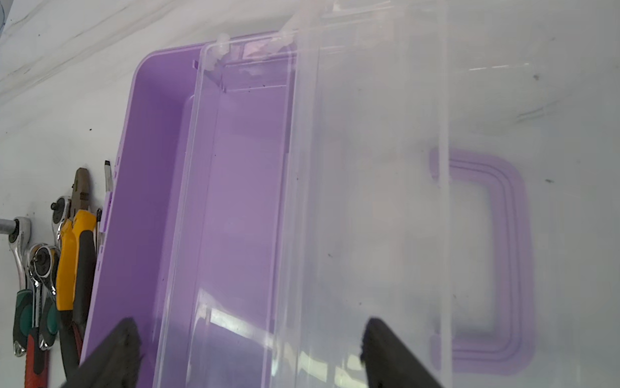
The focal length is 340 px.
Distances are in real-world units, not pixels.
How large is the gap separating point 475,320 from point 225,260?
18.4cm

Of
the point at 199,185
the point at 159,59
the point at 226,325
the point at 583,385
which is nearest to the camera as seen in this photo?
the point at 583,385

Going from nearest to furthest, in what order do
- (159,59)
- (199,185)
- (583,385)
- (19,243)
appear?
(583,385) → (159,59) → (199,185) → (19,243)

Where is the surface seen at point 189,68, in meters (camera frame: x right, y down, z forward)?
(-0.107, -0.103, 0.272)

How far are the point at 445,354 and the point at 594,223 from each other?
0.11 meters

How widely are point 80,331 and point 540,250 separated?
1.253 ft

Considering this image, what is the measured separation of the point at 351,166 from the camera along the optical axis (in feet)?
0.91

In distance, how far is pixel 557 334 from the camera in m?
0.23

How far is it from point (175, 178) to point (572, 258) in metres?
0.29

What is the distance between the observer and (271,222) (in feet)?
0.95

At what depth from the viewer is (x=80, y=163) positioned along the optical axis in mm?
373

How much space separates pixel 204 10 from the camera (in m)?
0.35

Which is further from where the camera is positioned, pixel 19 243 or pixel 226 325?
pixel 19 243

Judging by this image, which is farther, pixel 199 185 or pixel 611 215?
pixel 199 185

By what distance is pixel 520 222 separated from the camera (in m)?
0.24

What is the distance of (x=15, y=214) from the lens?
397 mm

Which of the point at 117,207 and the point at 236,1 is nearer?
the point at 117,207

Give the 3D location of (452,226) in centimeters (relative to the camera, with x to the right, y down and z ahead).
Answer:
(9.3, 1.8, 25.6)

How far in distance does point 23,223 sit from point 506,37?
21.16 inches

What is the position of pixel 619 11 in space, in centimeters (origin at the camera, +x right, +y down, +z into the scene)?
(19.4, -11.1, 24.4)

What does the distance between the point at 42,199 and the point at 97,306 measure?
255mm

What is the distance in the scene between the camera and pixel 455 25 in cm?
27.0

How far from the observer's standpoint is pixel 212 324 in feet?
0.95
